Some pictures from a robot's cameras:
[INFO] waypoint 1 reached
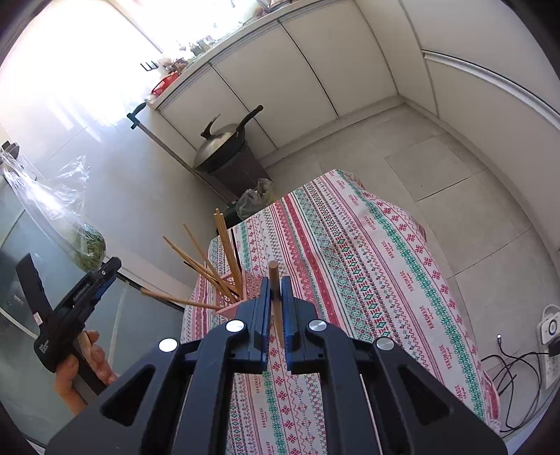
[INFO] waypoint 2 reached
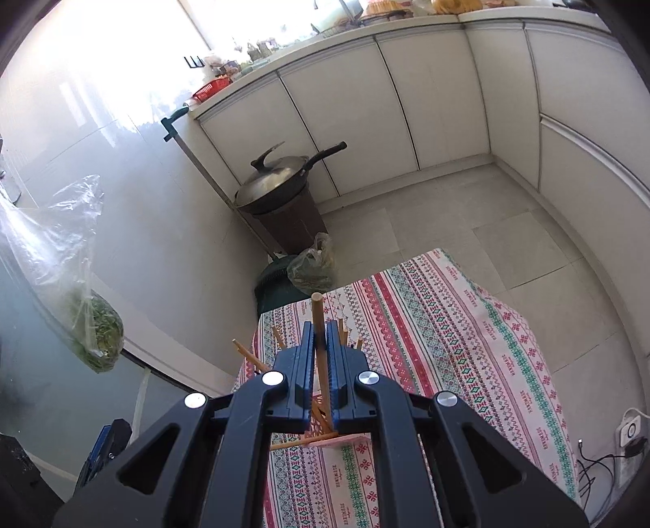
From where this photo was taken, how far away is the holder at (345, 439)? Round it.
0.25 m
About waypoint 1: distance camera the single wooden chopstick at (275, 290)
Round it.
0.12 m
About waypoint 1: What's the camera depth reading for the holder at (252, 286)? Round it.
0.38 m
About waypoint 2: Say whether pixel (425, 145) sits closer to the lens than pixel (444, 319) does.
no
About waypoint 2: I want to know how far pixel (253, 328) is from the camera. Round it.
0.93 m
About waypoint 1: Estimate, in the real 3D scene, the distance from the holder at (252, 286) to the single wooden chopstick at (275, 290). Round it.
0.27 m
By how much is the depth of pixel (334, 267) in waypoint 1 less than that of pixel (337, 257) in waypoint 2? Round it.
0.65 m
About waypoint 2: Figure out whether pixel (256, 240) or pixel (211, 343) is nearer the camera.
pixel (211, 343)
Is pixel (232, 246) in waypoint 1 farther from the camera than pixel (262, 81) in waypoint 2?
no
